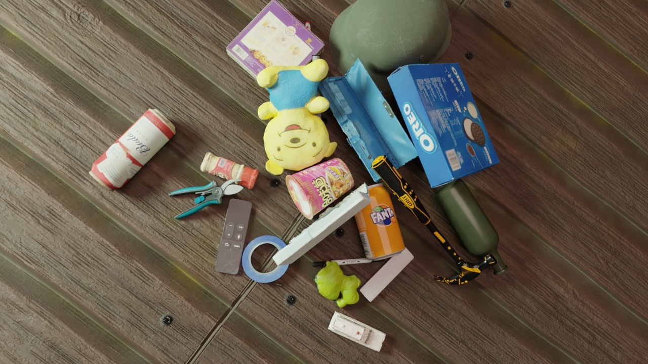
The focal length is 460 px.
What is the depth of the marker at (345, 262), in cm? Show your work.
Edges: (311, 265), (380, 260)
True size across the line of sight ≈ 13.8 cm
Size in pixels = √((380 - 311)² + (265 - 260)²) = 69 px
Depth = focal length · true size / size in pixels = 460 · 13.8 / 69 = 92.0 cm
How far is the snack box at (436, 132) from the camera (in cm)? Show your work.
Edges: (414, 64), (462, 178)
True size across the line of sight ≈ 25.0 cm
Size in pixels = √((462 - 414)² + (178 - 64)²) = 124 px
Depth = focal length · true size / size in pixels = 460 · 25.0 / 124 = 92.7 cm
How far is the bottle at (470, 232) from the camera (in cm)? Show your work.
Edges: (445, 184), (502, 273)
True size across the line of sight ≈ 21.7 cm
Size in pixels = √((502 - 445)² + (273 - 184)²) = 106 px
Depth = focal length · true size / size in pixels = 460 · 21.7 / 106 = 94.2 cm
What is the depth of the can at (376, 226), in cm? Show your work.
Edges: (367, 186), (388, 257)
True size across the line of sight ≈ 14.7 cm
Size in pixels = √((388 - 367)² + (257 - 186)²) = 74 px
Depth = focal length · true size / size in pixels = 460 · 14.7 / 74 = 91.4 cm
